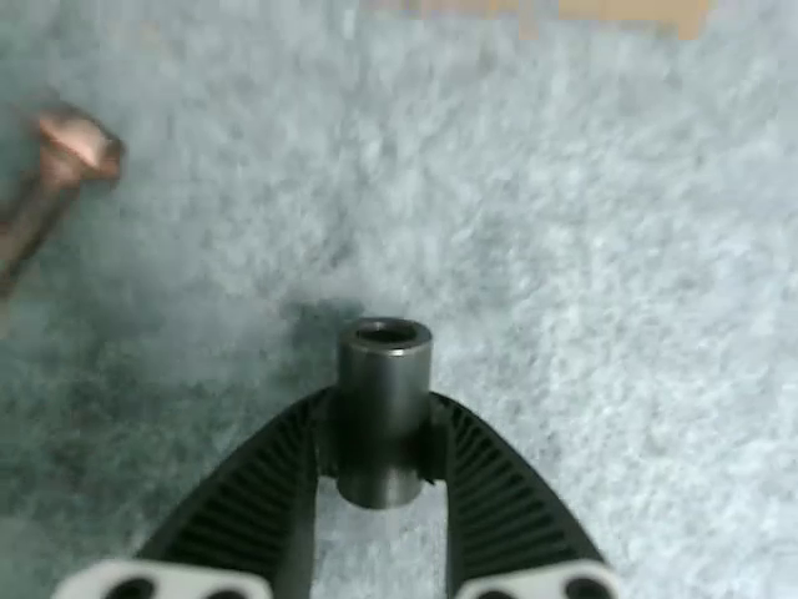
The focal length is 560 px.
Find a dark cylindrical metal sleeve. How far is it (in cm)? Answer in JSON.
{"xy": [380, 404], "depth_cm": 10.6}
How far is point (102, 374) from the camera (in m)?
0.126
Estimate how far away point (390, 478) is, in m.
0.110
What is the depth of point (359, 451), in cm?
10.9
